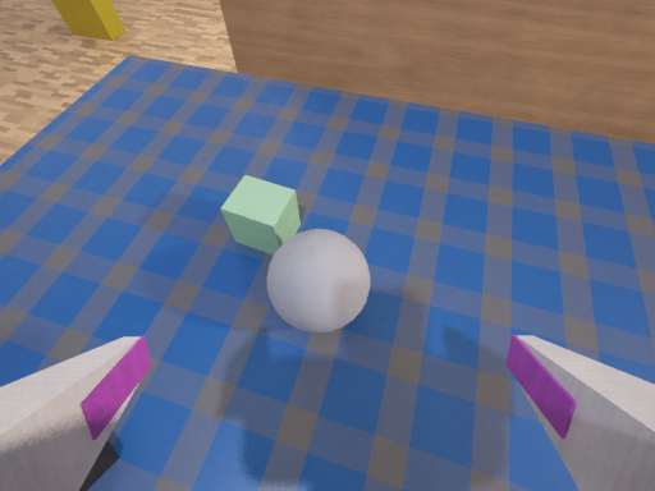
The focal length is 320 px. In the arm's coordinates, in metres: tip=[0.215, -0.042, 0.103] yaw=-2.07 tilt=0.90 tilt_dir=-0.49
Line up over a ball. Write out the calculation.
Ball: pixel (317, 280)
Where the gripper would land, going straight down: (330, 400)
Gap right in the image ≈ -0.007 m
Gap up in the image ≈ 0.052 m
Image right, in the arm's axes = (cos(yaw), sin(yaw)) = (cos(-2.07), sin(-2.07)) = (-0.479, -0.878)
Image up, in the arm's axes = (-sin(yaw), cos(yaw)) = (0.878, -0.479)
Move = gap right · image right + gap up · image up = -0.007 · (-0.479, -0.878) + 0.052 · (0.878, -0.479) = (0.049, -0.019) m
Goal = tip + move = (0.215, -0.042) + (0.049, -0.019) = (0.264, -0.061) m
Distance to move = √(0.049² + (-0.019)²) = 0.053 m
Lined up to begin with (within 0.02 m)? 0.053 ≥ 0.02, so no
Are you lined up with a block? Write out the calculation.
Block: pixel (261, 214)
Where the gripper would land, going straight down: (330, 400)
Gap right in the image ≈ -0.048 m
Gap up in the image ≈ 0.114 m
Image right, in the arm's axes = (cos(yaw), sin(yaw)) = (cos(-2.07), sin(-2.07)) = (-0.479, -0.878)
Image up, in the arm's axes = (-sin(yaw), cos(yaw)) = (0.878, -0.479)
Move = gap right · image right + gap up · image up = -0.048 · (-0.479, -0.878) + 0.114 · (0.878, -0.479) = (0.123, -0.012) m
Goal = tip + move = (0.215, -0.042) + (0.123, -0.012) = (0.338, -0.054) m
Distance to move = √(0.123² + (-0.012)²) = 0.124 m
Lined up (within 0.02 m)? 0.124 ≥ 0.02, so no
